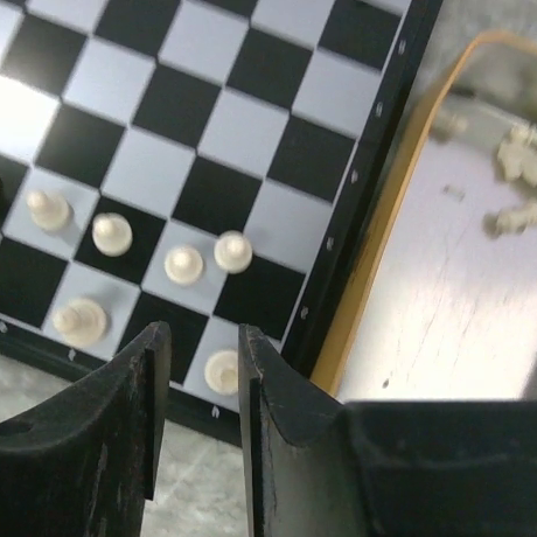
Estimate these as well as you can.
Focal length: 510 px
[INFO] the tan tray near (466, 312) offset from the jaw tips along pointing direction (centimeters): 5
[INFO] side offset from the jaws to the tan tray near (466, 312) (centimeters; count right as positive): 12
